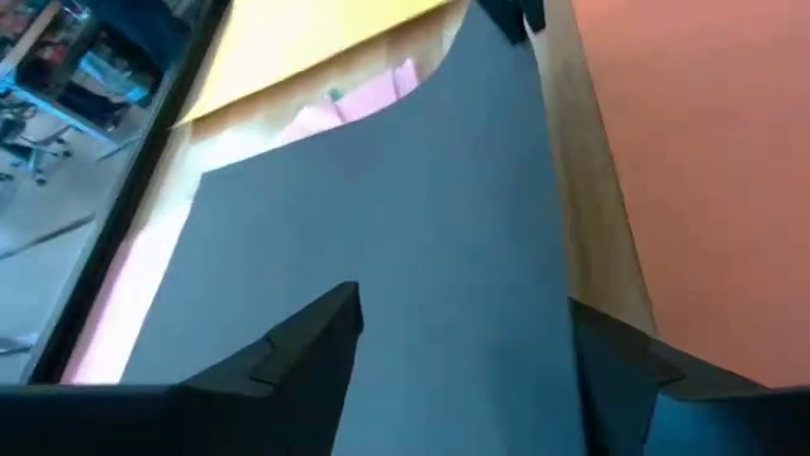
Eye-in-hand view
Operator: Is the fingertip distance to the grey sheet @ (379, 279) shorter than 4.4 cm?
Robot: Nope
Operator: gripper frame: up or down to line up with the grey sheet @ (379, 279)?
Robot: Down
